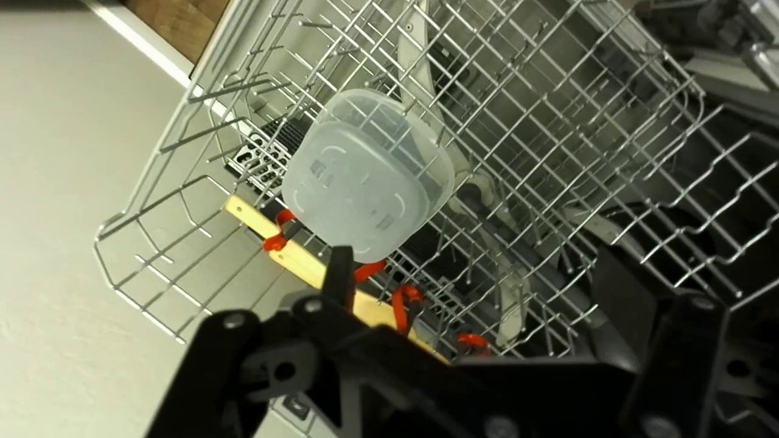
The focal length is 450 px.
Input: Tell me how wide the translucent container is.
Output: About 141mm
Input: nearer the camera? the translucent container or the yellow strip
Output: The translucent container
